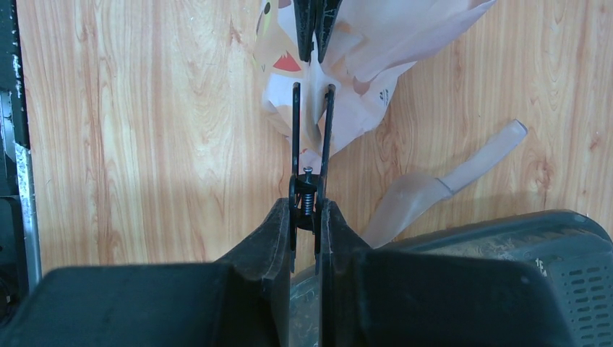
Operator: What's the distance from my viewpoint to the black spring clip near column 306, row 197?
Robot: 137 mm
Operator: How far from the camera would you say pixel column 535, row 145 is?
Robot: 353 mm
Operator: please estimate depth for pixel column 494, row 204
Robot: 357 mm
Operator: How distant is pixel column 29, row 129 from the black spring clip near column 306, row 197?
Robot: 325 mm
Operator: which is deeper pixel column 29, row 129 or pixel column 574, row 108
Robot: pixel column 574, row 108
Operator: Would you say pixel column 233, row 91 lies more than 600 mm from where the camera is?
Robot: nope
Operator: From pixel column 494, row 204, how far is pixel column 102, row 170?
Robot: 432 mm
